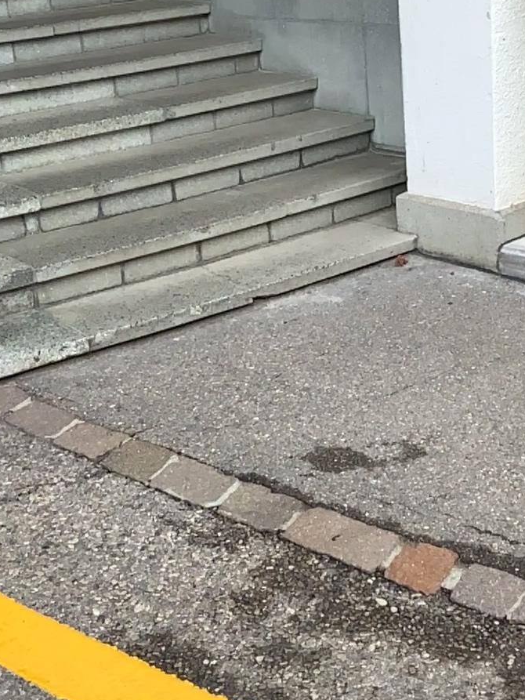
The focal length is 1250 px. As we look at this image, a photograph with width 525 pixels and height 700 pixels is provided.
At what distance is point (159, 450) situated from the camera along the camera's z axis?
3.26m

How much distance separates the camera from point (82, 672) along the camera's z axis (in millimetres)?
2453

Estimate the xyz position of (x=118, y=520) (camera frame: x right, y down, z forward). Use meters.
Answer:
(-0.33, 0.39, 2.98)

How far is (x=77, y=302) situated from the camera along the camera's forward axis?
398 cm

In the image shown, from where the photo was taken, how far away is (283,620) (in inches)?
101

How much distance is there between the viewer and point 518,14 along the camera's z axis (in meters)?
4.11

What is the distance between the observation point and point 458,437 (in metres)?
3.16

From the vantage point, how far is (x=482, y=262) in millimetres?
4211

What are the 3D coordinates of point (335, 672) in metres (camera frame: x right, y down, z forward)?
(0.14, 0.61, 2.40)

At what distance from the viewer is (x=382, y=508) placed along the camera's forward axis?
2898 mm

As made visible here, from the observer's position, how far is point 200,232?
4.37 meters

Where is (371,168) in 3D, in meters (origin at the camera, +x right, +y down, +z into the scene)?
(0.42, -0.71, 4.82)

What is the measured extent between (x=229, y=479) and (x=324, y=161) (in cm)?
205
